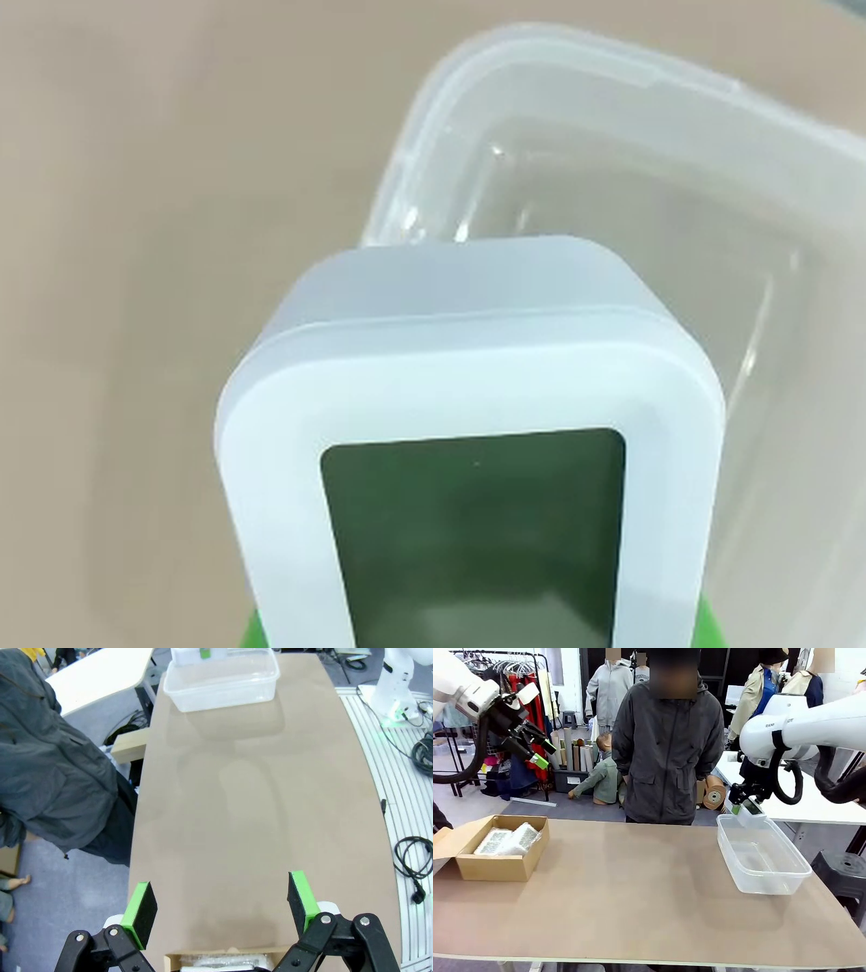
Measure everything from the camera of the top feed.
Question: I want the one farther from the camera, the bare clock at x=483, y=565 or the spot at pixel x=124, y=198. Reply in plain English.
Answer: In terms of distance to the camera, between the bare clock at x=483, y=565 and the spot at pixel x=124, y=198 the larger belongs to the spot at pixel x=124, y=198.

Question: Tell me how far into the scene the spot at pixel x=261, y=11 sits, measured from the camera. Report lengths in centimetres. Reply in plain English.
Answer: The range from the camera to the spot at pixel x=261, y=11 is 31.2cm.

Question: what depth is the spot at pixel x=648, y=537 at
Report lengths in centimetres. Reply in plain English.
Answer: The camera is separated from the spot at pixel x=648, y=537 by 9.6cm.

